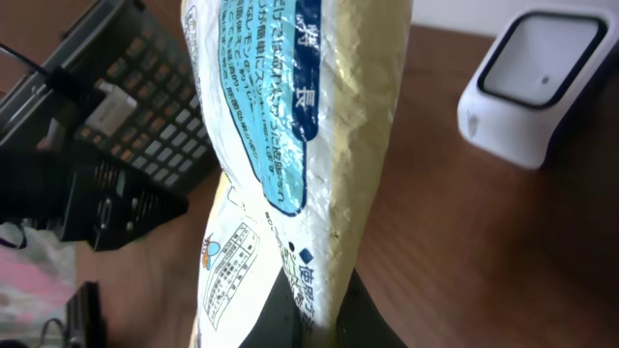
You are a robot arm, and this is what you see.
Input: Estimate the distance from the camera to the surface at (616, 165).
a) 1073 mm b) 269 mm c) 537 mm
Output: b
Input: Could you figure out which of the surface at (247, 30) and the surface at (450, 97) is farther away?
a) the surface at (247, 30) b) the surface at (450, 97)
Output: b
Input: From where the camera sits, does the surface at (269, 96) lie nearer than the surface at (441, 310)?
a) Yes b) No
Output: a
